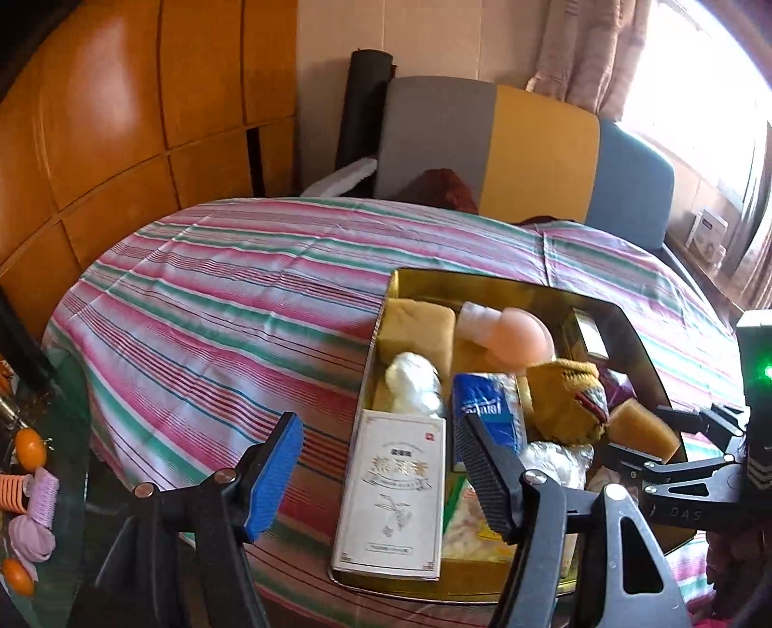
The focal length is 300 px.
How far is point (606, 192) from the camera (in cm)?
69.3
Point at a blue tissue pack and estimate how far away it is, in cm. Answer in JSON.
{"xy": [491, 395], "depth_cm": 20.6}
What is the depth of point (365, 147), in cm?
96.4
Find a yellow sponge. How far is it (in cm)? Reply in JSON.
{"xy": [422, 328], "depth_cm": 24.6}
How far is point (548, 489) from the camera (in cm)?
6.4
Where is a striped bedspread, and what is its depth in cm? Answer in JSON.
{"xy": [231, 315], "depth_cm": 31.5}
